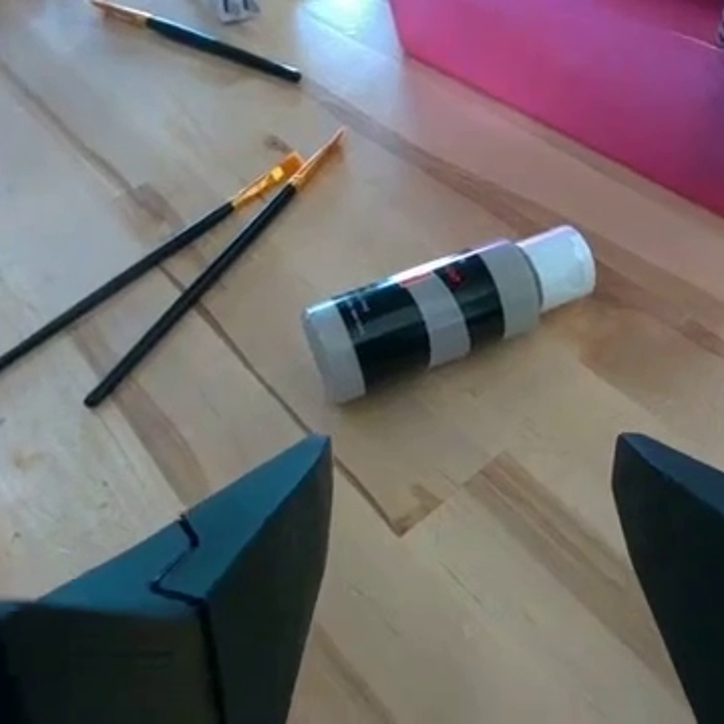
(1) how far in front of the tool tip is the black-and-grey label near (441, 312), along the approach
Reply in plain English.
Solution: Measured along the approach axis, the fingertips are short of the black-and-grey label near (441, 312) by 4.3 inches.
